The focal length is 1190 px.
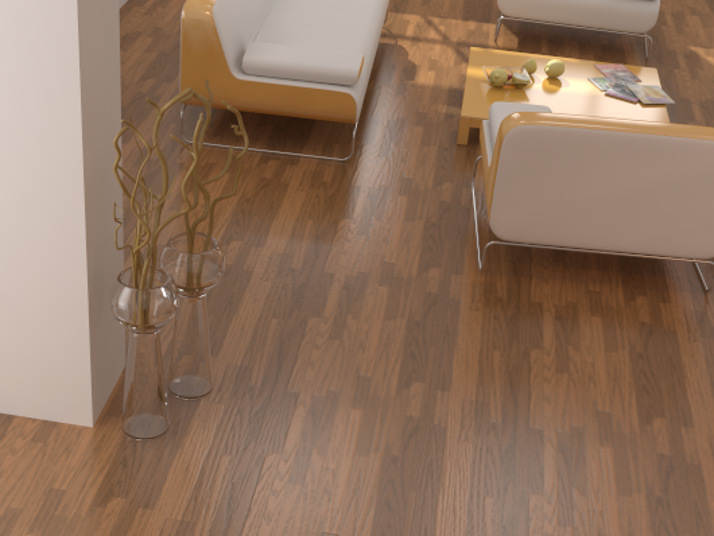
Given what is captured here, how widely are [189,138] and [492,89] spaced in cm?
156

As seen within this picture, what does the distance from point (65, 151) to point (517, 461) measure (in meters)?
1.66

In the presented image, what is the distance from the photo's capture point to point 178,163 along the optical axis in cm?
537

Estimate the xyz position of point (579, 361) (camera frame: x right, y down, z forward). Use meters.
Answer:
(0.78, 0.33, 4.24)

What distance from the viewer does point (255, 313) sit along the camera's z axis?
4.33 m

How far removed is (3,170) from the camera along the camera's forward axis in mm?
3270

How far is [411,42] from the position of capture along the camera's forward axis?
23.1 ft

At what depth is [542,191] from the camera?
177 inches

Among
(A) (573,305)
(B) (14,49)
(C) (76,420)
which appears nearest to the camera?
(B) (14,49)

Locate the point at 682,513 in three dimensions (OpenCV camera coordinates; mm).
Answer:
(964, 730, 3572)

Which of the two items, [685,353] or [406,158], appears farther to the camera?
[406,158]

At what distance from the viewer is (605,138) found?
4.39 m

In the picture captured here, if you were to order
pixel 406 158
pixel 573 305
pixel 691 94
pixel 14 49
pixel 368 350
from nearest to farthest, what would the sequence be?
pixel 14 49 → pixel 368 350 → pixel 573 305 → pixel 406 158 → pixel 691 94

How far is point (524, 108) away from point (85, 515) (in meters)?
2.70

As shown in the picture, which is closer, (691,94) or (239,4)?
(239,4)

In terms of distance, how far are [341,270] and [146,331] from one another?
4.39 feet

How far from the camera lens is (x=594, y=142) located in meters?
4.40

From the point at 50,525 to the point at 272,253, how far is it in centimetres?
172

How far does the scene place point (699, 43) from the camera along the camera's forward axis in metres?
7.44

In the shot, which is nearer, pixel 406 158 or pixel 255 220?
pixel 255 220

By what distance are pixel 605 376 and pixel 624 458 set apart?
0.45 metres

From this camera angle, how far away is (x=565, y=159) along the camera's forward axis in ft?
14.6

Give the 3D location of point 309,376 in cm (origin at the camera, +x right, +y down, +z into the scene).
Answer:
(-16, 37, 402)
